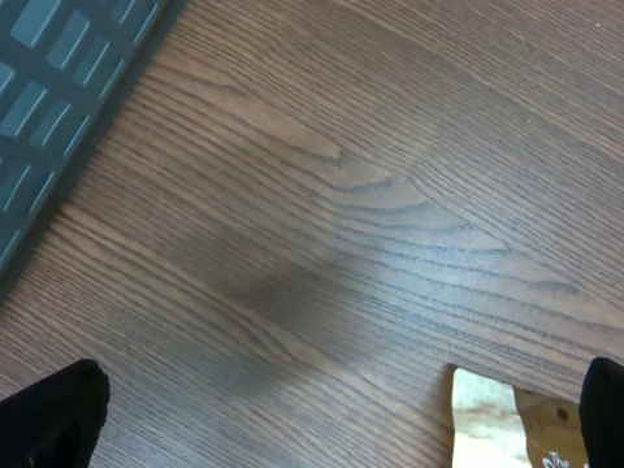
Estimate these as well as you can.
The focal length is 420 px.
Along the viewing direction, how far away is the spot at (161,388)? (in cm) 27.6 cm
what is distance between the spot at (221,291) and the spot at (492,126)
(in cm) 21.4 cm
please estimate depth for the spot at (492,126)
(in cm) 28.3 cm
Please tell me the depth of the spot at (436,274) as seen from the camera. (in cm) 27.8 cm
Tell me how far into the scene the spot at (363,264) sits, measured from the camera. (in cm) 27.9 cm
